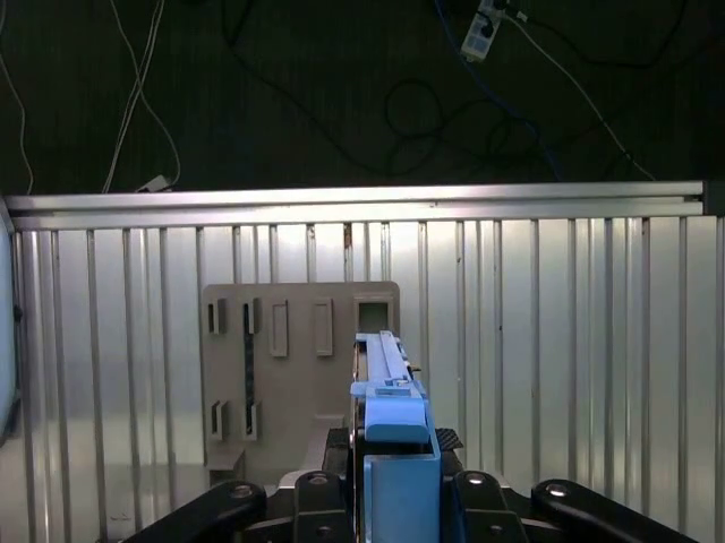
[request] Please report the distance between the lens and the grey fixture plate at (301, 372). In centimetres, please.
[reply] 47.5 centimetres.
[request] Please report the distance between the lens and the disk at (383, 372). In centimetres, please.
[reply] 17.4 centimetres.
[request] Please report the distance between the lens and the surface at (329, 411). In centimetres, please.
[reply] 47.6 centimetres.
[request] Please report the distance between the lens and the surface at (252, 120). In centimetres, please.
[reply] 131.4 centimetres.
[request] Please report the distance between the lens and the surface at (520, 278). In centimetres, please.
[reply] 48.0 centimetres.
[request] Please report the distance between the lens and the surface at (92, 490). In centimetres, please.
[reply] 49.0 centimetres.
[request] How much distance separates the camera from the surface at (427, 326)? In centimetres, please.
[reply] 48.3 centimetres.
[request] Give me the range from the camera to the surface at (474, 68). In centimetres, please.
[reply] 129.4 centimetres.
